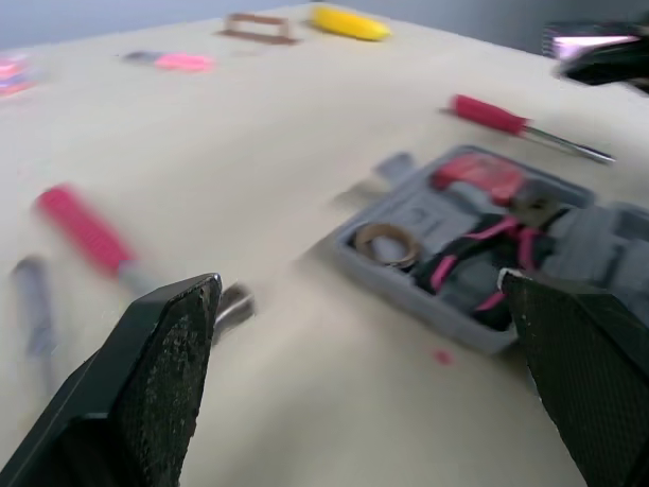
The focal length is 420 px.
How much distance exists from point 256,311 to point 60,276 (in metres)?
0.12

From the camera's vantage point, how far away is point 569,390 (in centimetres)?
7.5

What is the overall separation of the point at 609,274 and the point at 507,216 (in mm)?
68

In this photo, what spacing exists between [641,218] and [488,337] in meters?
0.18

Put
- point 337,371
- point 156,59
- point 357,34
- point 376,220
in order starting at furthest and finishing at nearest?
1. point 357,34
2. point 156,59
3. point 376,220
4. point 337,371

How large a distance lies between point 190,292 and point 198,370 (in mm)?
16

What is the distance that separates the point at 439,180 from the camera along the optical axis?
0.32 meters

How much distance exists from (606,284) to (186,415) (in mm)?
258

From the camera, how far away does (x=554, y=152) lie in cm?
42.2

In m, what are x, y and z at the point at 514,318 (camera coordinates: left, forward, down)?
(-0.044, 0.097, 0.018)

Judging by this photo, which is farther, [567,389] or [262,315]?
[262,315]

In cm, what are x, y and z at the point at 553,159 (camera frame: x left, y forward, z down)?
(-22.5, 41.0, -8.3)

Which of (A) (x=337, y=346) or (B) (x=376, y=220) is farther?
(B) (x=376, y=220)

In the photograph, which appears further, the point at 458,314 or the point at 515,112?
the point at 515,112

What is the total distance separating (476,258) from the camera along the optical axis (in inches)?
10.15

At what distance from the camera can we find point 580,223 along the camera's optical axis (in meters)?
0.28

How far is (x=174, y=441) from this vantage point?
0.232 feet

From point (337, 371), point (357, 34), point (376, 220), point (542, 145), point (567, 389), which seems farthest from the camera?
point (357, 34)

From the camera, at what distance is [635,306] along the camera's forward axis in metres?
0.24

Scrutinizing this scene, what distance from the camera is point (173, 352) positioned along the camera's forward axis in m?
0.07

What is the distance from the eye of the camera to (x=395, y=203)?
0.29 metres

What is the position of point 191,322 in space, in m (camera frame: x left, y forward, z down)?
(0.026, 0.082, 0.015)

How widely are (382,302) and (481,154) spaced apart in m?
0.18
